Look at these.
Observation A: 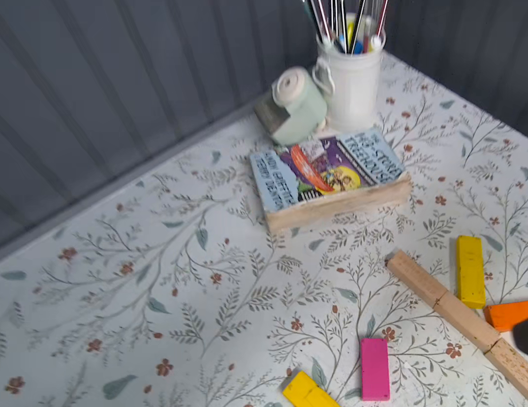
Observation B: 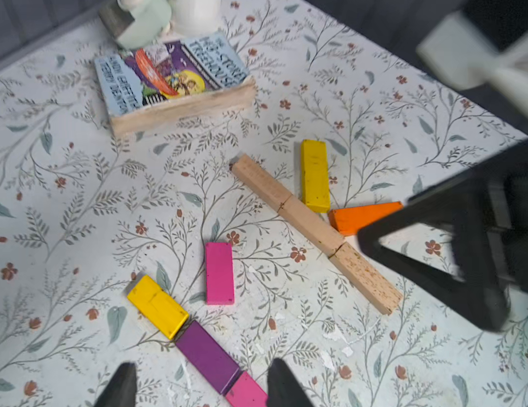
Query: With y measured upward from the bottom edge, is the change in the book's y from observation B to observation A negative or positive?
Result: negative
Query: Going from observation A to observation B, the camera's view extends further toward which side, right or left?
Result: right
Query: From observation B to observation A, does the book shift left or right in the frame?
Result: right
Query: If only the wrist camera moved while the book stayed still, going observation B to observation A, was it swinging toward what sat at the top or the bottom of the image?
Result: the top
